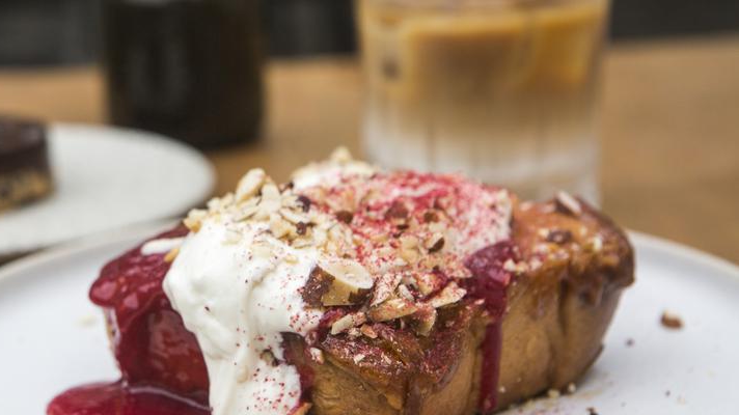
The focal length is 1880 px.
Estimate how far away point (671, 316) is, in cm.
52.9
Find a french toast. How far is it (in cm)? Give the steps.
Position in the image: (364, 308)
Endpoints: (111, 329), (630, 283)
Span in the image = sqrt((630 - 111)**2 + (329 - 283)**2) = 521 px
Actual span ~ 13.2 cm
Distance = focal length * actual span / span in the image = 1880 * 13.2 / 521 = 47.6 cm
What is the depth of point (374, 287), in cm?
46.1
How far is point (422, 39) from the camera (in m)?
0.660
